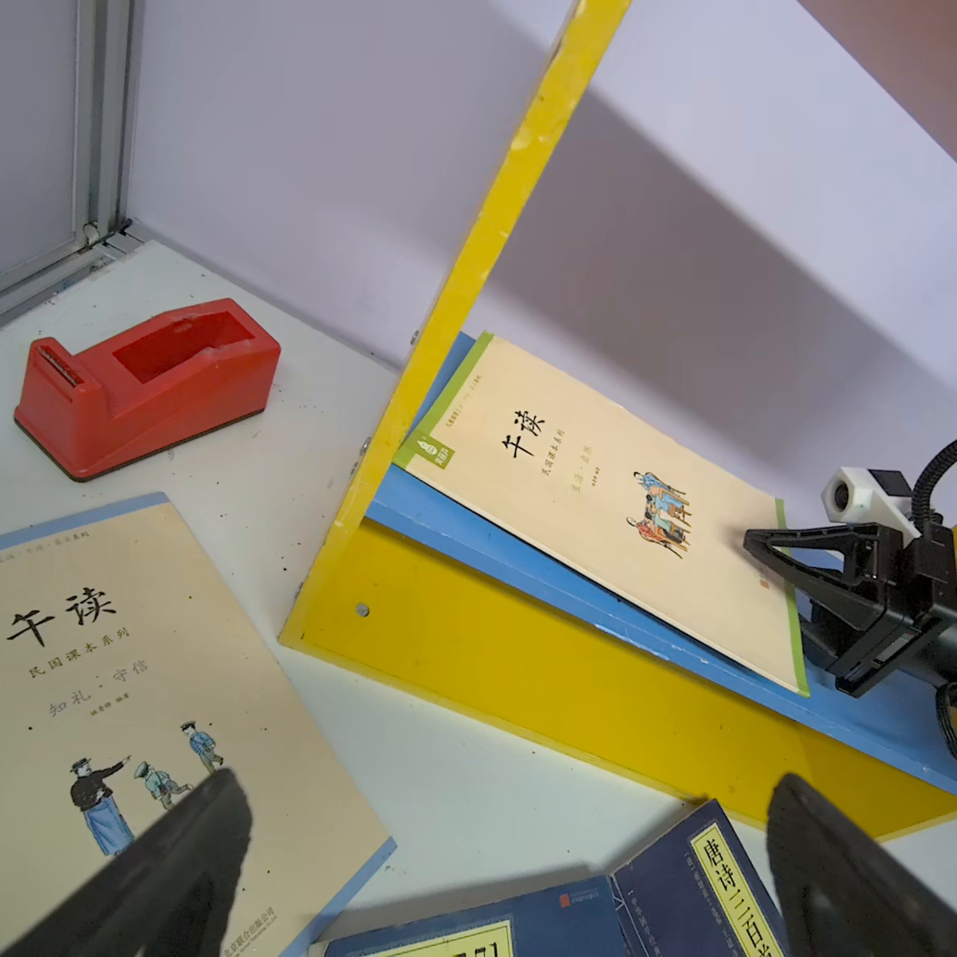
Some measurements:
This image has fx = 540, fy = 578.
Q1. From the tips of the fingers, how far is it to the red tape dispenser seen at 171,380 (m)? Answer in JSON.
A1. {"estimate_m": 0.357}

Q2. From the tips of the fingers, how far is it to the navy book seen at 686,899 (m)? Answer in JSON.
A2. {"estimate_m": 0.374}

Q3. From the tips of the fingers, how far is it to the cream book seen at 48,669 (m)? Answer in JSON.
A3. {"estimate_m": 0.298}

